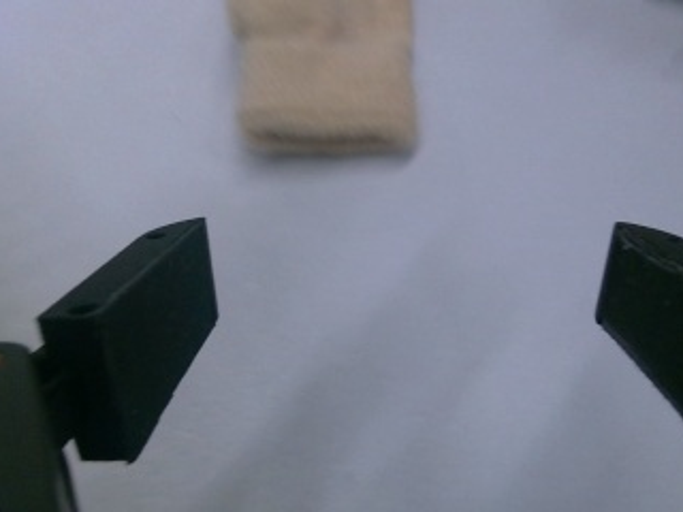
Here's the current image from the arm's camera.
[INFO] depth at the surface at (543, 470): 13.8cm.
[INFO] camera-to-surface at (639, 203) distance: 18.4cm.
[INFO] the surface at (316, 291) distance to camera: 17.0cm.
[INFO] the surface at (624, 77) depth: 21.7cm.
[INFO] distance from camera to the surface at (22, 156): 20.4cm.
